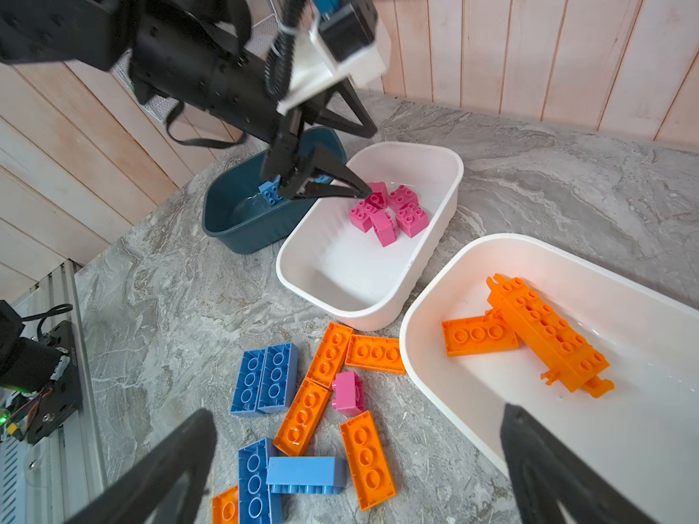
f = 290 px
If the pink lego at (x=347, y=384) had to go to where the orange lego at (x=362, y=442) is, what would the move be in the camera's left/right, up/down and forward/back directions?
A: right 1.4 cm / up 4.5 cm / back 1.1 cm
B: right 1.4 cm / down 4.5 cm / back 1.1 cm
B
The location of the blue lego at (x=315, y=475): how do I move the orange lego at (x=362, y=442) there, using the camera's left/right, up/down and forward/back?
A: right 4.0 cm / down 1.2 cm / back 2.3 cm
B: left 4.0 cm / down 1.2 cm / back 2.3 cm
B
